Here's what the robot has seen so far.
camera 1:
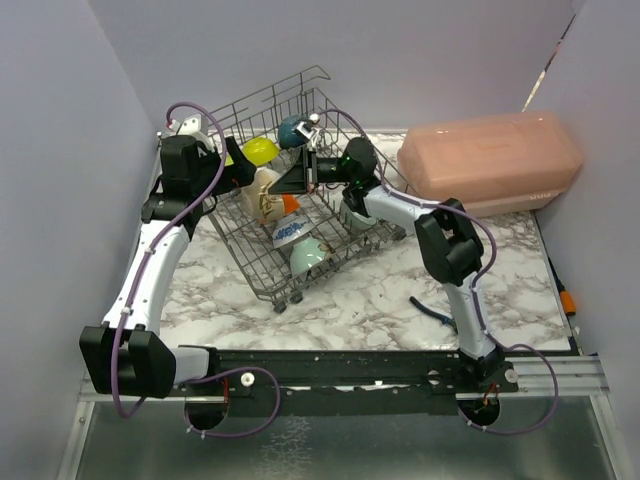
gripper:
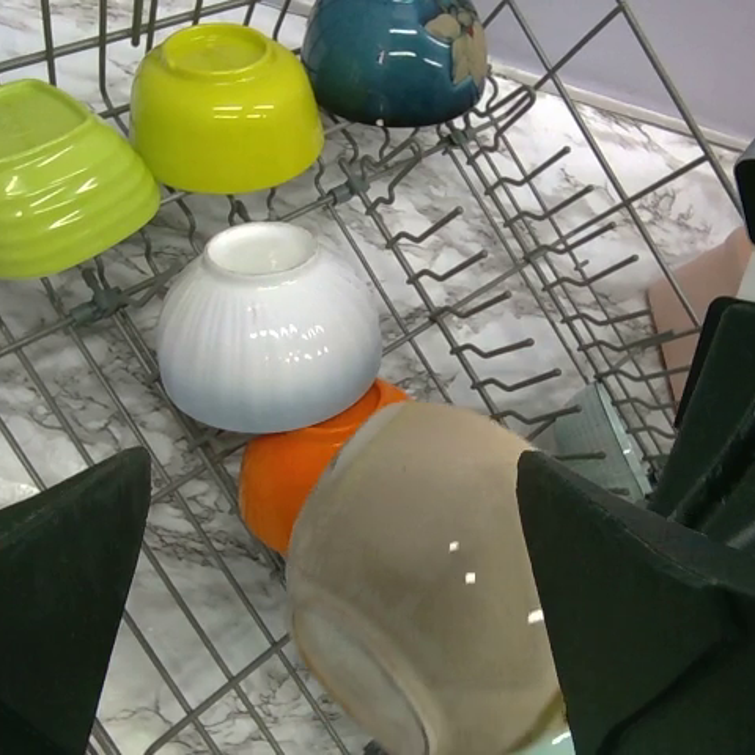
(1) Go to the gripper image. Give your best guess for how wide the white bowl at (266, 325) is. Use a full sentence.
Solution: The real-world width of the white bowl at (266, 325) is close to 4.2 inches.
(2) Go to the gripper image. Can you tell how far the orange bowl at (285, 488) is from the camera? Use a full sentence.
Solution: Along the camera's viewing axis, the orange bowl at (285, 488) is 11.6 inches out.
